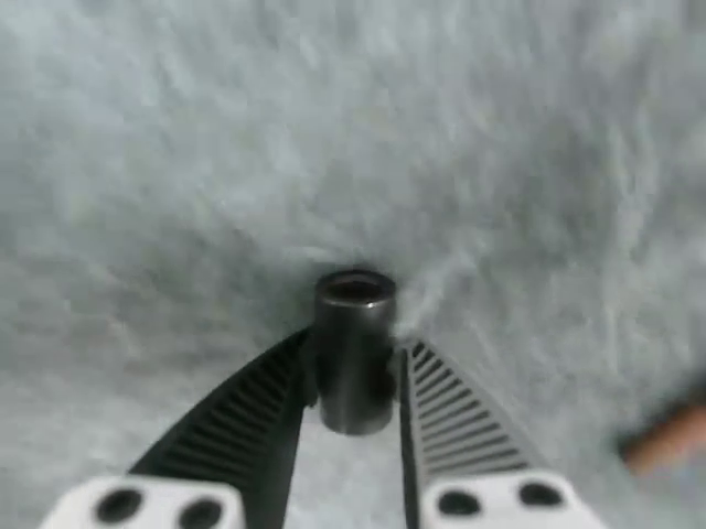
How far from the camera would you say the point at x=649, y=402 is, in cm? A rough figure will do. About 13 centimeters.
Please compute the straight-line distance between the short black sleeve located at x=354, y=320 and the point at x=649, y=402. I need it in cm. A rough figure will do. Around 9 centimeters.
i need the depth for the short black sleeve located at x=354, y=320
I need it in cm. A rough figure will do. 10 centimeters.
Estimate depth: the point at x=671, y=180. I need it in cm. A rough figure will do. Close to 10 centimeters.
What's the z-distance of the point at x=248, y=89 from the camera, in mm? The point at x=248, y=89 sits about 90 millimeters away.
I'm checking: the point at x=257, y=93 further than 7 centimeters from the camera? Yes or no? yes
